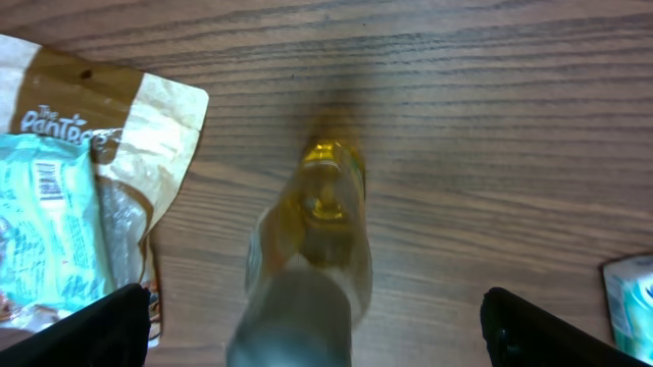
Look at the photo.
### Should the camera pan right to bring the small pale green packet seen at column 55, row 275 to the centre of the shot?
No.

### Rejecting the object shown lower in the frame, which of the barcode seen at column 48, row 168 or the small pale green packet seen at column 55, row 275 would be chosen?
The barcode.

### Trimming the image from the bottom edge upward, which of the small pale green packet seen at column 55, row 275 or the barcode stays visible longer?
The barcode.

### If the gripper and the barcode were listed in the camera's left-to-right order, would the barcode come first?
Yes.

